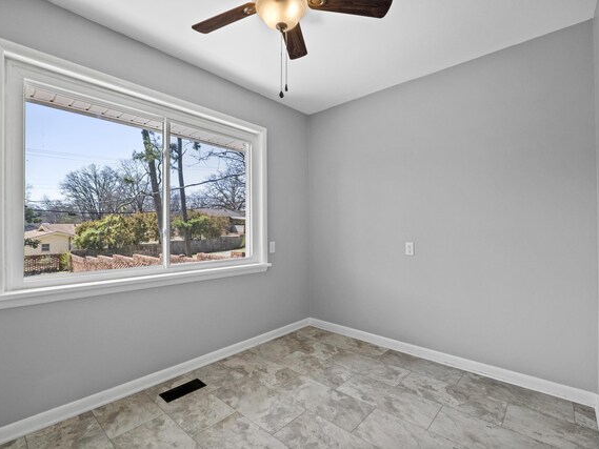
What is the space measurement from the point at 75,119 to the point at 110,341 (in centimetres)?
150

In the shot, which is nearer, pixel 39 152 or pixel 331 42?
pixel 39 152

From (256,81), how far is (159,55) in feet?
2.72

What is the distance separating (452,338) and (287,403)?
1.47m

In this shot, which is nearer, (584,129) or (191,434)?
(191,434)

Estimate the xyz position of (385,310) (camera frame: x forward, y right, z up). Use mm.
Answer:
(3001, 830, -834)

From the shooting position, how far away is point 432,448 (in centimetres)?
165

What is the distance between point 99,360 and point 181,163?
5.08 ft

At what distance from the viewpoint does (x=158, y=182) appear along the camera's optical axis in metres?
2.39

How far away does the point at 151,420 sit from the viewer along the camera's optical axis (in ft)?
6.06

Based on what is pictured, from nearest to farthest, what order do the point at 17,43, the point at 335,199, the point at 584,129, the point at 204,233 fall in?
the point at 17,43, the point at 584,129, the point at 204,233, the point at 335,199

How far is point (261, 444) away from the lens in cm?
168

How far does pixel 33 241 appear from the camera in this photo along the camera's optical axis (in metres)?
1.82

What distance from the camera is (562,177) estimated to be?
2.12 metres

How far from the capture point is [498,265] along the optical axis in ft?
7.76

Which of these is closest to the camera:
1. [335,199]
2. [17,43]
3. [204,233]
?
[17,43]

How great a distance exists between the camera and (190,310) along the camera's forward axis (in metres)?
2.49

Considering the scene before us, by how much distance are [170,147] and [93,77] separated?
67 centimetres

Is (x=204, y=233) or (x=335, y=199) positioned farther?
(x=335, y=199)

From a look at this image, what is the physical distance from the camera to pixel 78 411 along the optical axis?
1882 millimetres

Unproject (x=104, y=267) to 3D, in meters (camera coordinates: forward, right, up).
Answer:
(2.12, -1.36, -0.30)

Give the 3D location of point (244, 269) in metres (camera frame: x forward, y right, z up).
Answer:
(2.87, -0.51, -0.42)

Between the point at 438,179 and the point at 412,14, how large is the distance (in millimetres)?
1265
